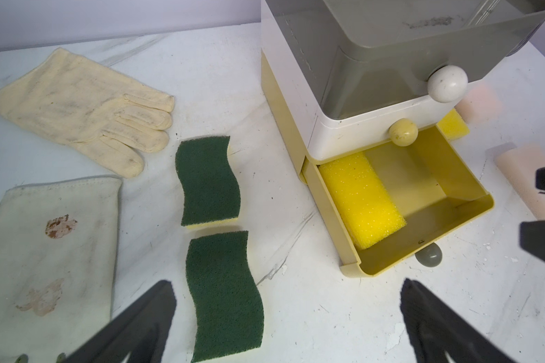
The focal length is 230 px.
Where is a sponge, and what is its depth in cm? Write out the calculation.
Location: (209, 182)
Opposite edges: (203, 137), (212, 222)
Size in pixels = √((212 − 203)² + (222 − 137)²) = 85 px
Real size ≈ 11.1 cm
Distance from the camera = focal length × real size / size in pixels = 230 × 11.1 / 85 = 30.0 cm
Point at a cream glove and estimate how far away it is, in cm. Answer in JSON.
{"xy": [77, 103], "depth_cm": 34.9}
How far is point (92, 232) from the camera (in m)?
0.272
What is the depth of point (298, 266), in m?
0.291
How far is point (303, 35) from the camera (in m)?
0.206
